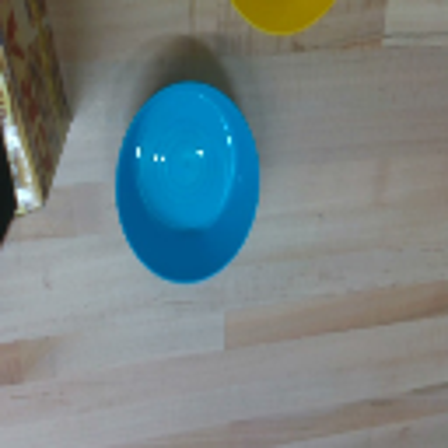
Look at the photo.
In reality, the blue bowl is 124 mm wide.
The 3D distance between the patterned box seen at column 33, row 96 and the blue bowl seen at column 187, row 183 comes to 160 mm.
